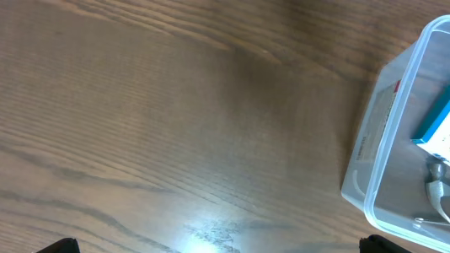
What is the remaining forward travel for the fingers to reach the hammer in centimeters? ~18.9 centimetres
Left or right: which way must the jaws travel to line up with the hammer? right
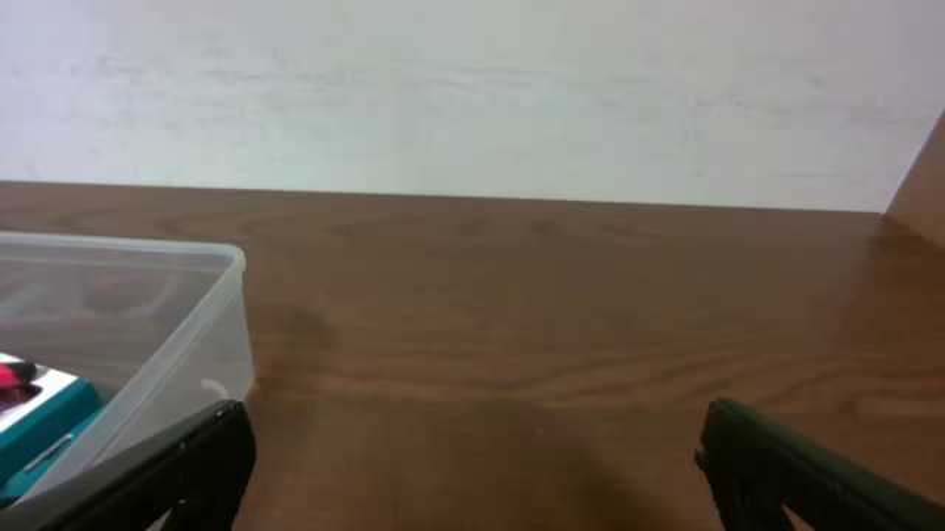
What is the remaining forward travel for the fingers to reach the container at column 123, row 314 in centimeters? ~22.3 centimetres
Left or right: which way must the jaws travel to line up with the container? left
